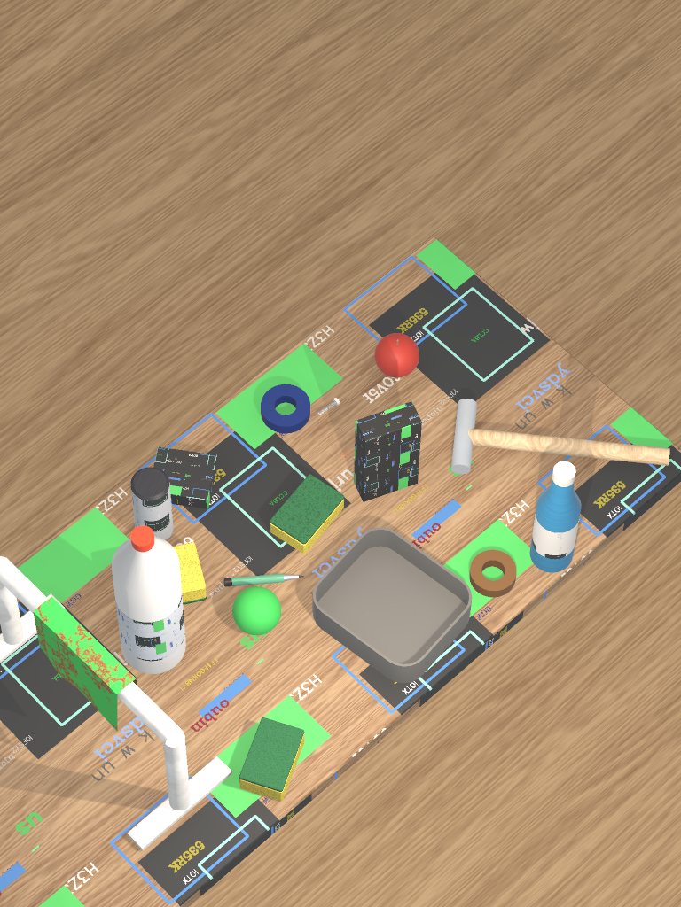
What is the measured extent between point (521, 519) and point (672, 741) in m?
0.858

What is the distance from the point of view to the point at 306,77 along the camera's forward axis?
5363 mm

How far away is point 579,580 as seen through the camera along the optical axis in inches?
189.91

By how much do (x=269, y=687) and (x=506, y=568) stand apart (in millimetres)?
371

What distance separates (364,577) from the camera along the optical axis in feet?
12.837

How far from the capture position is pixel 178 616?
3.742m

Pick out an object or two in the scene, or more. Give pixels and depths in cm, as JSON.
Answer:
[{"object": "box", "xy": [387, 451], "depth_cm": 387.7}]

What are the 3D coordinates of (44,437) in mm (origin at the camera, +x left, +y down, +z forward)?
(518, -29, 4956)

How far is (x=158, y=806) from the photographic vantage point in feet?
12.233

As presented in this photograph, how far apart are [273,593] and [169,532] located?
0.187 m

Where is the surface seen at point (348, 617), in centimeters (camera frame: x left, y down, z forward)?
(-1.2, 22.6, 388.0)

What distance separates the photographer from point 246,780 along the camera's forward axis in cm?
372.2

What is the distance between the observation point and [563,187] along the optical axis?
17.191 feet

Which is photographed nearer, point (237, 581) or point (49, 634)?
point (49, 634)

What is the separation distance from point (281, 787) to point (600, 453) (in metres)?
0.687

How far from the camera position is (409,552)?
390.3 cm

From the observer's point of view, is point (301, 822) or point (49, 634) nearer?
point (49, 634)

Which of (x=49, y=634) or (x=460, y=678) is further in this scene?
(x=460, y=678)
